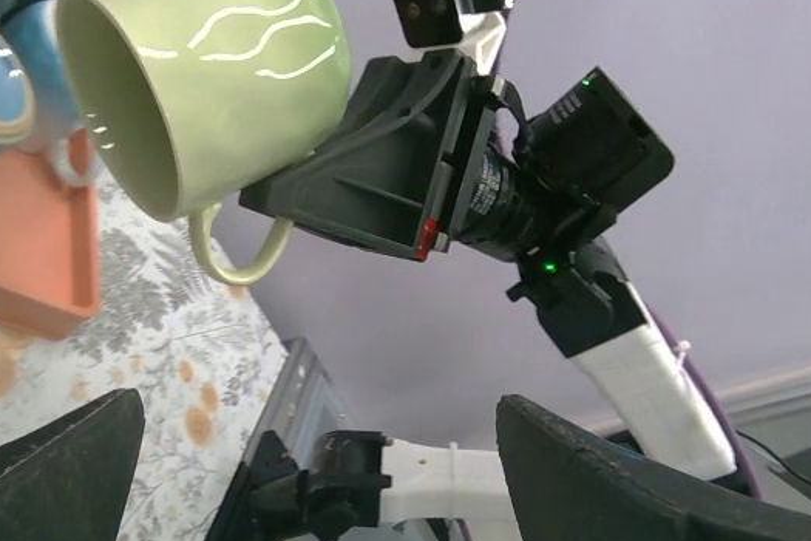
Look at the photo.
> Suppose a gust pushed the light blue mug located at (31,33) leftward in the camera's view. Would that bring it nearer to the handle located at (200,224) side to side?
No.
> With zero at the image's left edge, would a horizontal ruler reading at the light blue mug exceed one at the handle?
No.
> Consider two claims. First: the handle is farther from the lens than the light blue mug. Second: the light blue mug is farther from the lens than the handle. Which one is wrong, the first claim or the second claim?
The first claim.
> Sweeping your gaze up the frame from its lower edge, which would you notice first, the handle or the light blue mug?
The handle.
